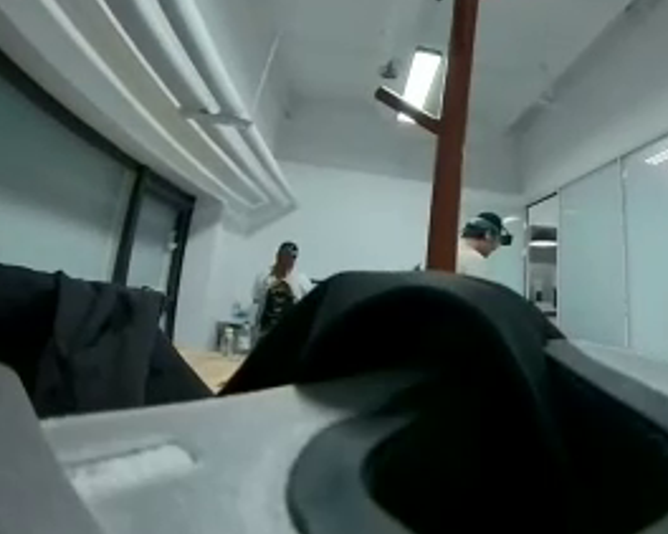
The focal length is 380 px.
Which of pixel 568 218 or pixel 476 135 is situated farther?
pixel 476 135

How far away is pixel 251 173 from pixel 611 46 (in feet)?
11.37

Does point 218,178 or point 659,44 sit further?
point 218,178

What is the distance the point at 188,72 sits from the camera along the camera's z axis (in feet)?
5.99

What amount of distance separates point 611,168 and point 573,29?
1303mm

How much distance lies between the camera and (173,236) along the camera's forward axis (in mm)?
3781

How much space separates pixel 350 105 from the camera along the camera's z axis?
4646 millimetres

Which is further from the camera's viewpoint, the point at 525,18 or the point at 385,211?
the point at 385,211

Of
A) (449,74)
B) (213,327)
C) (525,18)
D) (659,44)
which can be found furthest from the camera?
(213,327)

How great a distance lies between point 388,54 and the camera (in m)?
3.33

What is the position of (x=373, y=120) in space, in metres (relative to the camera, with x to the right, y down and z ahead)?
(0.398, -1.786, 4.652)

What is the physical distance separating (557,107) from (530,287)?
2.29 meters

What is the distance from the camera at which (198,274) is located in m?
3.83

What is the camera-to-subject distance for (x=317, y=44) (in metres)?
3.41

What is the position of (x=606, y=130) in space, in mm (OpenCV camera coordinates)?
(2297, -1133, 2610)

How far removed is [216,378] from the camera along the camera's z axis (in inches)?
80.14

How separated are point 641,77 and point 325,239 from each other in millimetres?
3731

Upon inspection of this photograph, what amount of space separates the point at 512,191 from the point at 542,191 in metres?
0.76

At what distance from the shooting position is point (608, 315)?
2.65 metres

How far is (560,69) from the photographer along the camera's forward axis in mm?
2948

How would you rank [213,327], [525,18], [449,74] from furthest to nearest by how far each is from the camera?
1. [213,327]
2. [525,18]
3. [449,74]

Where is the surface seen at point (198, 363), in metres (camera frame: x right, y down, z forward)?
(-0.742, 0.523, 2.312)

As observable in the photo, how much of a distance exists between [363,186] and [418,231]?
0.86 metres
